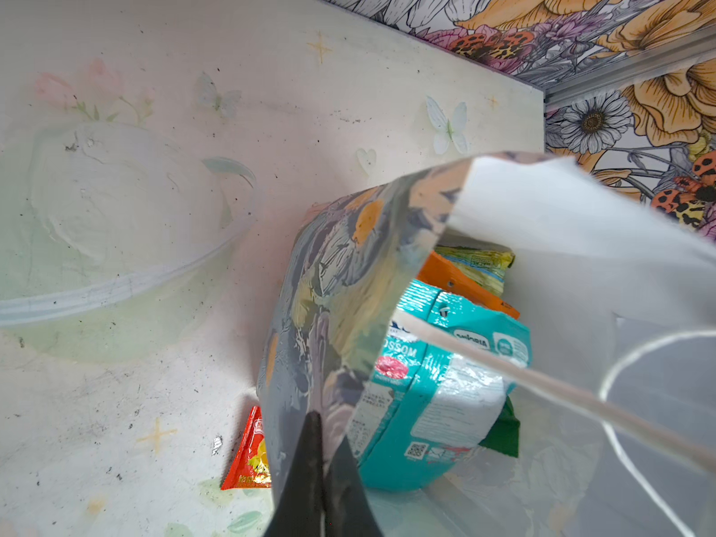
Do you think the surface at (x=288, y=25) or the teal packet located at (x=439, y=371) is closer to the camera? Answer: the teal packet located at (x=439, y=371)
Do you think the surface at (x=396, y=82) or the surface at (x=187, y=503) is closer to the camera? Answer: the surface at (x=187, y=503)
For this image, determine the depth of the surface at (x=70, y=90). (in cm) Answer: 21.1 centimetres
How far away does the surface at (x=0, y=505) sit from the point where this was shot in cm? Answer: 20.1 centimetres
